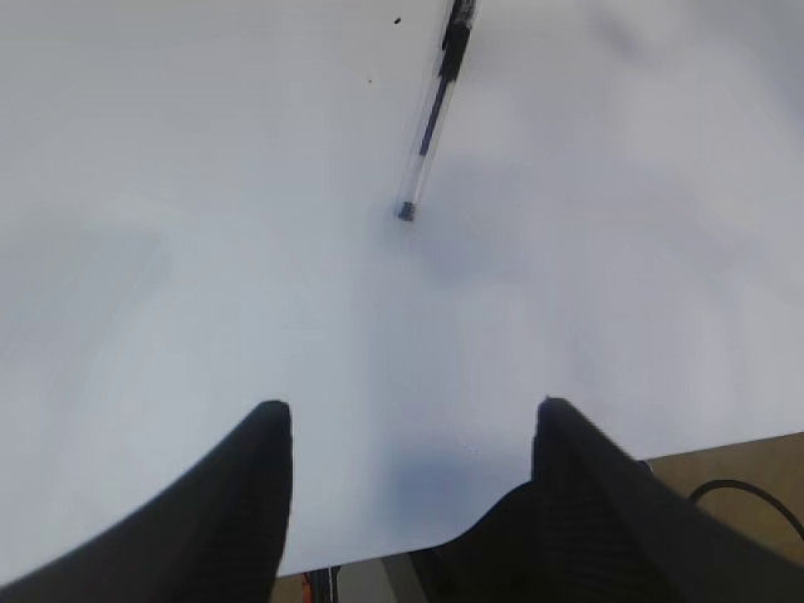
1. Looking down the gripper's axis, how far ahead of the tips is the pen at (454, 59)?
Approx. 262 millimeters.
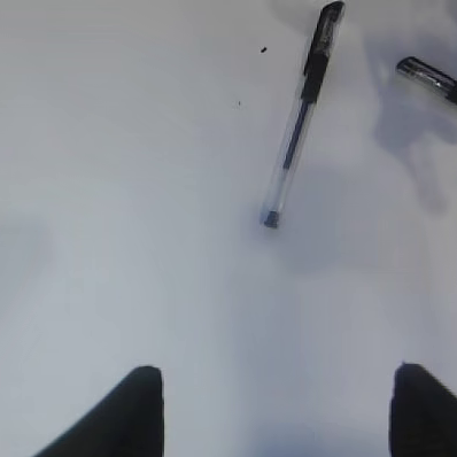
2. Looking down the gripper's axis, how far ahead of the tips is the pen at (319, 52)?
Approx. 271 millimeters.
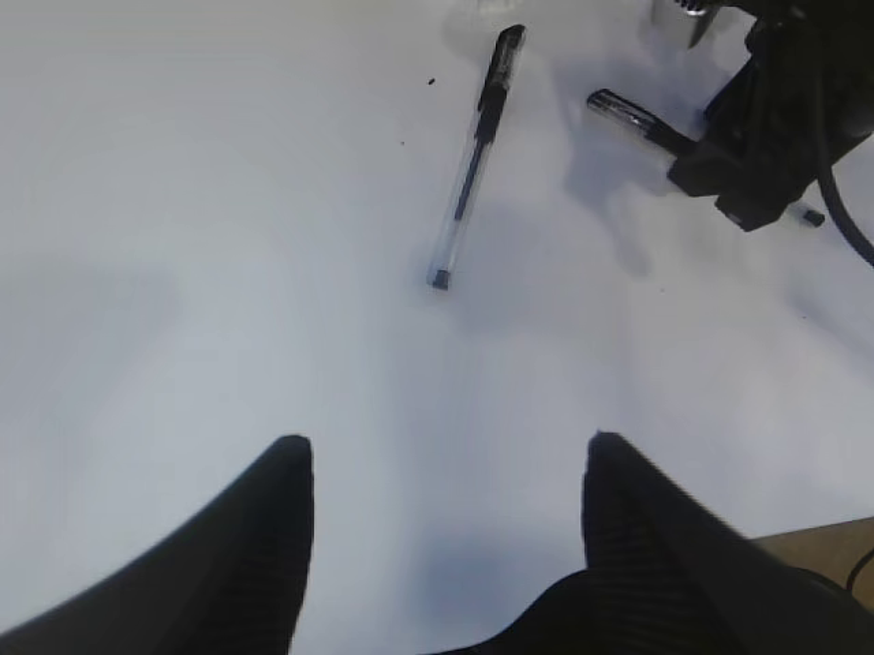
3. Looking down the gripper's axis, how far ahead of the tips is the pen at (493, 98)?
Approx. 270 millimeters.
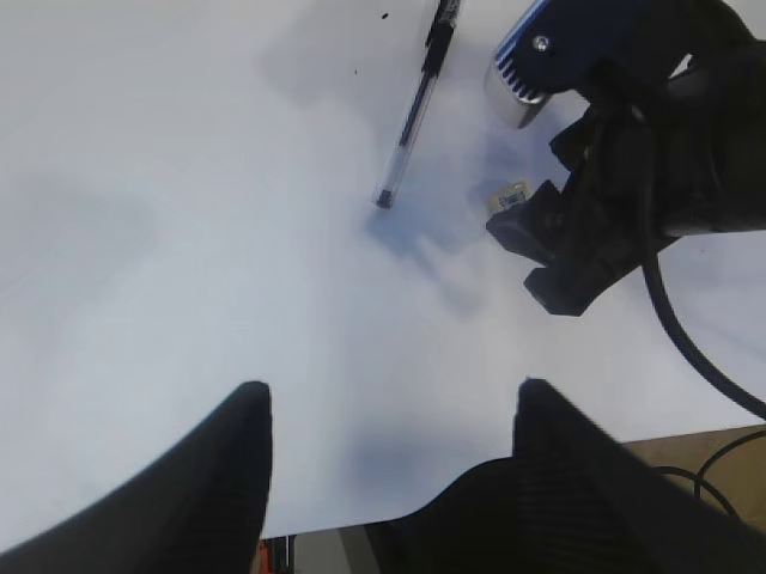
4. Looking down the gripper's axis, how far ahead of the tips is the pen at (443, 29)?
Approx. 267 millimeters.
